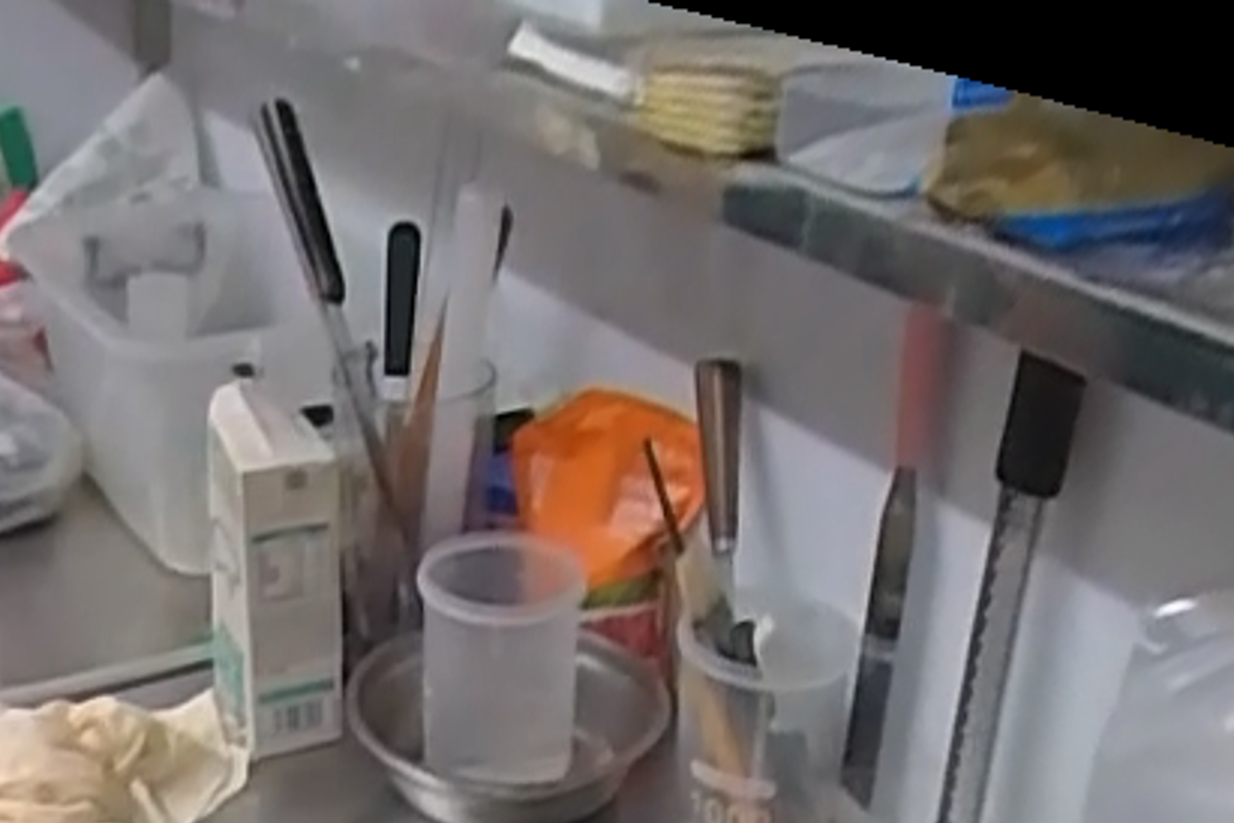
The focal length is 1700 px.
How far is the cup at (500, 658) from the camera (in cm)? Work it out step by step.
Edge pixels: (500, 532), (500, 783)
Actual size ≈ 15.3 cm
Size in the image = 783 - 532 = 251 px
Distance from the camera = focal length × actual size / size in the image = 1700 × 15.3 / 251 = 103.6 cm
